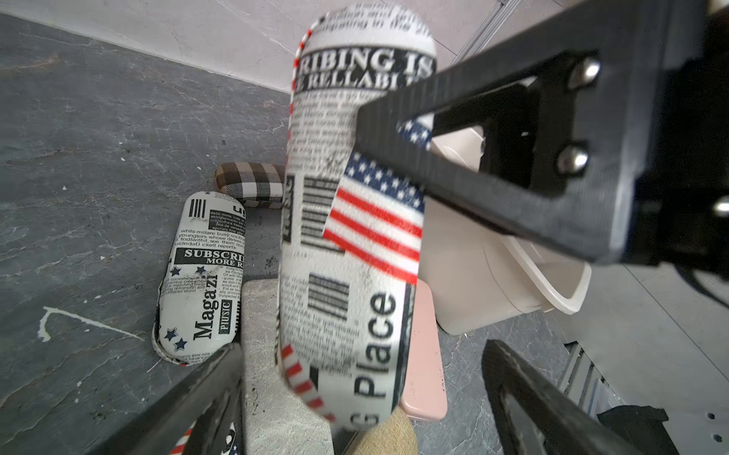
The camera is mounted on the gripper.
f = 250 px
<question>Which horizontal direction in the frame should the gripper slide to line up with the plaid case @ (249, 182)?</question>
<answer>Left</answer>
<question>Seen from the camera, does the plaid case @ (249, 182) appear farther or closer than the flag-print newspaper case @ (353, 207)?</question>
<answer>Farther</answer>
